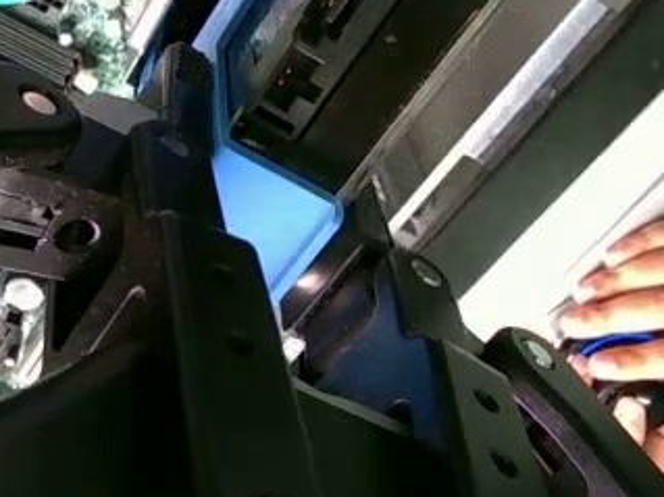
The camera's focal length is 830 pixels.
Operator: Depth estimate for the spot at (113, 446), please. No need to be exact. Spell it out.
Robot: Seven centimetres
Operator: Who is nearer to the camera, the spot at (375, 40) or the spot at (261, 398)?
Robot: The spot at (261, 398)
Operator: Give me the direct distance from the spot at (375, 40) to the spot at (113, 446). No need to be exact. Spell it out.
Robot: Eight centimetres
Operator: Guess how far the spot at (519, 387) is from the lens. No need to be exact. Spell it out.
Robot: Twelve centimetres
Operator: I need to know which is nearer the camera, the spot at (396, 111) or the spot at (646, 213).
Robot: The spot at (396, 111)
Operator: how far apart the spot at (519, 387) and the spot at (261, 398)
No need to be exact. Spell it out.
Robot: Six centimetres
Operator: How far off is the spot at (604, 53) from whoever took this picture? No need to be exact. Spell it out.
Robot: Eighteen centimetres
